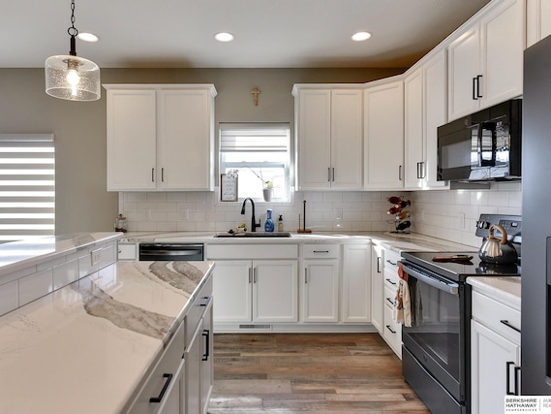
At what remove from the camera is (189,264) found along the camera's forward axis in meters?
1.97

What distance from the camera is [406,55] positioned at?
3.48 metres

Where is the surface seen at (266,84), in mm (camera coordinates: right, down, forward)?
(-97, -1330, 3737)

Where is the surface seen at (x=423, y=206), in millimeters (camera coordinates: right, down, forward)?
(1508, -10, 3548)

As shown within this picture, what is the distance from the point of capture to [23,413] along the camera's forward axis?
57cm

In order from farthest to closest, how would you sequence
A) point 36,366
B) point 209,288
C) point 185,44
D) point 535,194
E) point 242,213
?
1. point 242,213
2. point 185,44
3. point 209,288
4. point 535,194
5. point 36,366

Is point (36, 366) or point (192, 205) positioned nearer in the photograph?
point (36, 366)

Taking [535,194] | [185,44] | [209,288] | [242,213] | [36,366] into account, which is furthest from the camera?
[242,213]

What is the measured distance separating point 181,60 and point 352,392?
3.33m

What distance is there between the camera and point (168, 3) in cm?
248

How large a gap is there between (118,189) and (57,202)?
91 cm

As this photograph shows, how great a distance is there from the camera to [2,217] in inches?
142

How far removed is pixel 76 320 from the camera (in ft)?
3.42

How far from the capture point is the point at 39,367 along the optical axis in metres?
0.74

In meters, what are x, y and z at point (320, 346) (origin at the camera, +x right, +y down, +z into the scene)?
(0.38, 1.21, 2.98)

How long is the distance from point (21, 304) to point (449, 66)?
9.35 feet

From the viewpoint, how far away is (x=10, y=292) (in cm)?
113

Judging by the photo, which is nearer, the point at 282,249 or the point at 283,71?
the point at 282,249

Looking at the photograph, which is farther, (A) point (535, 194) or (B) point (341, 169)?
(B) point (341, 169)

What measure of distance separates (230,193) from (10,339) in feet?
9.37

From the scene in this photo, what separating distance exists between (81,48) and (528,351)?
12.8ft

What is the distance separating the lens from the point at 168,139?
3.35m

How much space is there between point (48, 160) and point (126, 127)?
1096 mm
